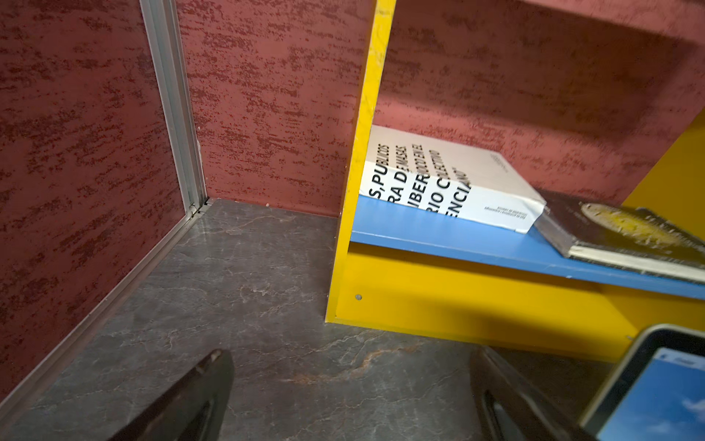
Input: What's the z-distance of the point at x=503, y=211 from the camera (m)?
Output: 0.296 meters
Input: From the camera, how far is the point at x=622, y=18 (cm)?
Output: 36.3 centimeters
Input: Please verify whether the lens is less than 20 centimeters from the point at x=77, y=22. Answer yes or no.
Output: No
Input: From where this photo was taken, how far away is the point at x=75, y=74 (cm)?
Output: 27.6 centimeters
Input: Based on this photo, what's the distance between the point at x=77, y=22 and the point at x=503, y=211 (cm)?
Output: 51.9 centimeters
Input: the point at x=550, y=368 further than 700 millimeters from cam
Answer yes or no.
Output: No
